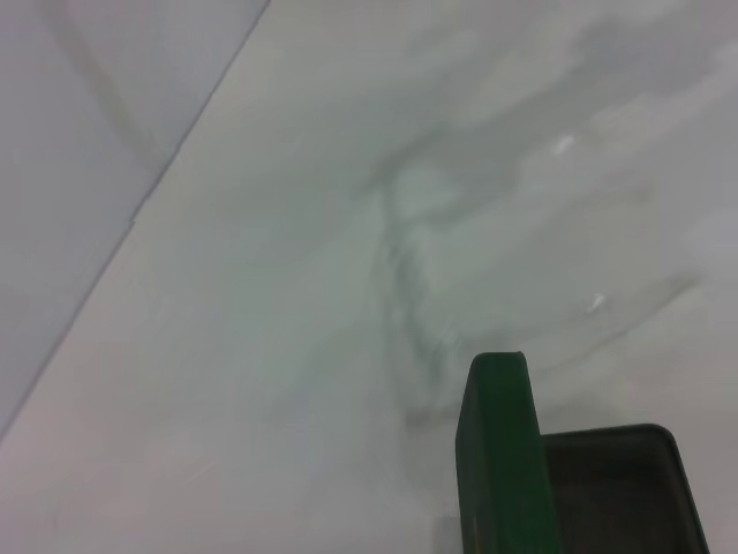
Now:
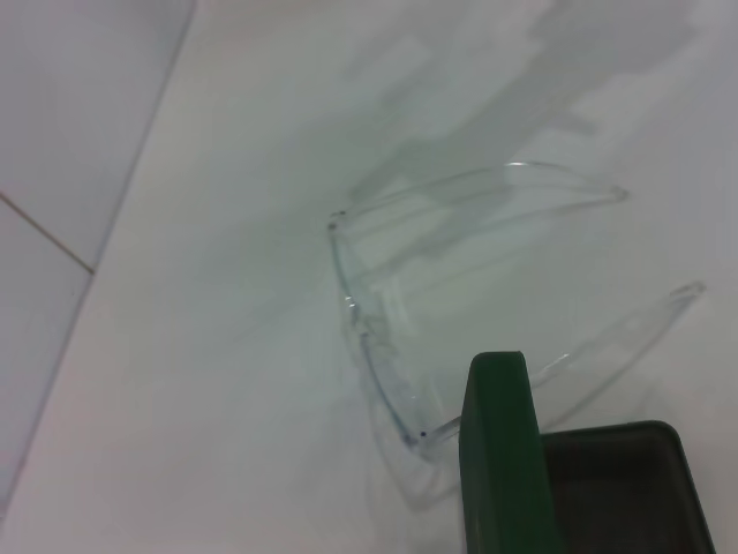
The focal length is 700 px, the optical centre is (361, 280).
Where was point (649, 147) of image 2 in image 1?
[655, 161]
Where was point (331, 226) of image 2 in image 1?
[366, 183]
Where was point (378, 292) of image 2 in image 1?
[397, 242]
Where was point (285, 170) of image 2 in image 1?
[333, 129]
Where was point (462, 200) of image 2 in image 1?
[486, 179]
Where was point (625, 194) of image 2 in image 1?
[626, 196]
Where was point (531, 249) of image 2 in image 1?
[536, 227]
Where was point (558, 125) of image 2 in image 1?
[581, 130]
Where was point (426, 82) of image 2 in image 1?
[473, 76]
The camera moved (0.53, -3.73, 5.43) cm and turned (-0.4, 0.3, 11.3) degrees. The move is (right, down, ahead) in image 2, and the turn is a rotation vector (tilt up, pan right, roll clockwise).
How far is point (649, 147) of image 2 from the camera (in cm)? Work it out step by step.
In image 1: (655, 161)
Lens distortion: small
Without the rotation = (655, 161) rotated by (0.4, -0.3, -11.3) degrees = (622, 101)
Disparity in y = 101 - 147 = -46 px
Pixels from centre = 101 - 280 = -179 px
Depth = (focal length * move down - pixels from centre * move ahead) / disparity = (700 * (-3.73) - (-179) * 5.43) / (-46) = (-2611 - (-971.97)) / (-46) = -1639.03 / (-46) = 35.6 cm
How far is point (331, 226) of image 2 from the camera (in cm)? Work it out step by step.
In image 1: (366, 183)
Lens distortion: small
Without the rotation = (366, 183) rotated by (0.4, -0.3, -11.3) degrees = (343, 179)
Disparity in y = 179 - 226 = -47 px
Pixels from centre = 179 - 280 = -101 px
Depth = (focal length * move down - pixels from centre * move ahead) / disparity = (700 * (-3.73) - (-101) * 5.43) / (-47) = (-2611 - (-548.43)) / (-47) = -2062.57 / (-47) = 43.9 cm
